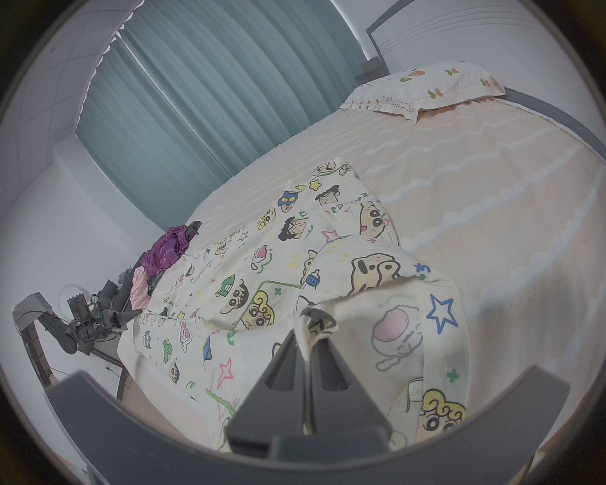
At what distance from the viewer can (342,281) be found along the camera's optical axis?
12.8cm

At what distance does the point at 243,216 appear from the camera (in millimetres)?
421

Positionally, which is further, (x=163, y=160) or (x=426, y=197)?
(x=163, y=160)

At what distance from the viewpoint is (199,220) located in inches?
34.64

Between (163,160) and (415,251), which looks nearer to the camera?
(415,251)

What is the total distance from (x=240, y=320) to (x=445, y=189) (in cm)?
27.1

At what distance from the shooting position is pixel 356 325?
0.380 feet

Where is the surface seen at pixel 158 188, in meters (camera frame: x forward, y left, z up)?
(1.608, 1.834, 0.690)

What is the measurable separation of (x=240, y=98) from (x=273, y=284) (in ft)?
5.387

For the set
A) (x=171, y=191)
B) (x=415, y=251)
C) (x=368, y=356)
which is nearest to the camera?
(x=368, y=356)

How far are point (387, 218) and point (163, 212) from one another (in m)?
2.691

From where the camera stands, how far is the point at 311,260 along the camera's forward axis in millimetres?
179

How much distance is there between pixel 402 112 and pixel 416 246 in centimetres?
41.3

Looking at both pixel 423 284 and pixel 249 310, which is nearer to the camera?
pixel 423 284

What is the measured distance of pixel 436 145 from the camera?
0.634 ft

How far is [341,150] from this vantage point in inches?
14.52

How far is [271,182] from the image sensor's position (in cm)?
48.7

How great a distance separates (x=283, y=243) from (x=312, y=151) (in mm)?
399

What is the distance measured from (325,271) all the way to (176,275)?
563 mm

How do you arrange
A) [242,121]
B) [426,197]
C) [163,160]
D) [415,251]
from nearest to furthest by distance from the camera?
[415,251] < [426,197] < [242,121] < [163,160]

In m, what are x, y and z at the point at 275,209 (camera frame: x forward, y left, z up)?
(0.290, 0.048, 0.060)

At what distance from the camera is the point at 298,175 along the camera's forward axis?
40.8cm

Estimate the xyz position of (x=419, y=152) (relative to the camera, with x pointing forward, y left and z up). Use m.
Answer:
(0.206, -0.187, 0.144)
